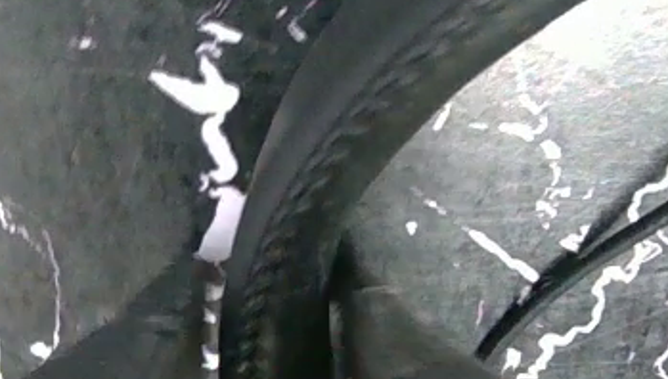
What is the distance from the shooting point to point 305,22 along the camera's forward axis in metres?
0.124

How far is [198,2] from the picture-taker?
122 millimetres

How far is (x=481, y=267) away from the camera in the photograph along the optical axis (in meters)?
0.152

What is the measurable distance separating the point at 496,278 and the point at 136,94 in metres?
0.073

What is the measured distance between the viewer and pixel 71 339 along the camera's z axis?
0.156 m

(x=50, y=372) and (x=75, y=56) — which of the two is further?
(x=75, y=56)

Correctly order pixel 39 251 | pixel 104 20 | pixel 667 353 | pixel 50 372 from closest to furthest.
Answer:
pixel 50 372 → pixel 104 20 → pixel 39 251 → pixel 667 353

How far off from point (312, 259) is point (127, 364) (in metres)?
0.026

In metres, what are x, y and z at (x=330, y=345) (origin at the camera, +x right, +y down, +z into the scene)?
(-0.001, 0.022, 0.117)

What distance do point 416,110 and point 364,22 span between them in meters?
0.012

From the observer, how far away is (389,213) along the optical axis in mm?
145

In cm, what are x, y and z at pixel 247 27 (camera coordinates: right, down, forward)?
(-1.3, -2.5, 12.4)

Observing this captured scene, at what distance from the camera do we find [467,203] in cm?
14.4

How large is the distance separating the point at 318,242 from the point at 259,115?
1.48 inches

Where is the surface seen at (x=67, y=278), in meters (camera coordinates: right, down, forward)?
(-0.048, 0.016, 0.148)

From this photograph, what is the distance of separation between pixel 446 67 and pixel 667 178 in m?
0.073

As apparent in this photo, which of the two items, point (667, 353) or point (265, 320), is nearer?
point (265, 320)

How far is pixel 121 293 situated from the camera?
0.151 meters

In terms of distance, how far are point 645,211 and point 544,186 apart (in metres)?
0.019

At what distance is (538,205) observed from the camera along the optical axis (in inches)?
5.72

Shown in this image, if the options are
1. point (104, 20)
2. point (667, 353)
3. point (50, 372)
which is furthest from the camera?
point (667, 353)

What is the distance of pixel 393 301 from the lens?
0.381 ft
